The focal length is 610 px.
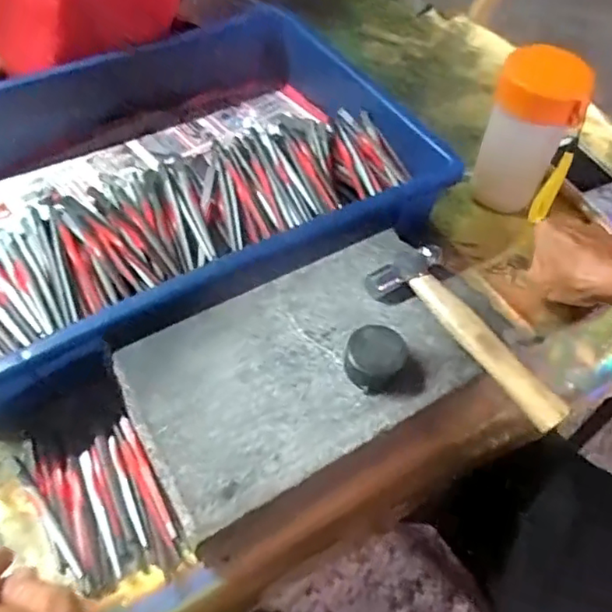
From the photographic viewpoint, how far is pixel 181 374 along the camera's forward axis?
0.375 meters

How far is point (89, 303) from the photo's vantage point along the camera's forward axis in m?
0.412

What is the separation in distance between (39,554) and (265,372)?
0.170 metres

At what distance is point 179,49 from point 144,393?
0.386 m

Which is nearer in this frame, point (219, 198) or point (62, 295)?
point (62, 295)

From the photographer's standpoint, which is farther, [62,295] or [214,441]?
[62,295]

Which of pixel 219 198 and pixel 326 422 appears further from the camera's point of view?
pixel 219 198

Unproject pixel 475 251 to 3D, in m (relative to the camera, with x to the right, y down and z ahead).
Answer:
(0.149, -0.048, 0.535)

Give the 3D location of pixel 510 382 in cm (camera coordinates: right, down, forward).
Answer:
(12.8, 4.8, 37.8)

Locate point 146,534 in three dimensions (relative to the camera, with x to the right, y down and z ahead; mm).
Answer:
(-96, 138, 367)

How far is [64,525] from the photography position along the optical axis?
14.17 inches

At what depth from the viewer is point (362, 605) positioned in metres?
0.846

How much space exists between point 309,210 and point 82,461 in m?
0.247

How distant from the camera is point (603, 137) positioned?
0.624 m

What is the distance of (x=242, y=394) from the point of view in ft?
1.219

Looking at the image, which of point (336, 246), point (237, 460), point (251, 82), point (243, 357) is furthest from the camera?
point (251, 82)

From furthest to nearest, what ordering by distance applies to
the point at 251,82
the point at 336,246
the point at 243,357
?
the point at 251,82 → the point at 336,246 → the point at 243,357

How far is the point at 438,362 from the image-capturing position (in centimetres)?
39.5

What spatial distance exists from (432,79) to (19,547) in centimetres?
59.8

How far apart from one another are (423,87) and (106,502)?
0.530 m

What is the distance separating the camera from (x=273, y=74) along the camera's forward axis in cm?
63.6

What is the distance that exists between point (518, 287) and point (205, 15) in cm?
44.7

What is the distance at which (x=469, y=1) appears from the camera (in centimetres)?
211.0
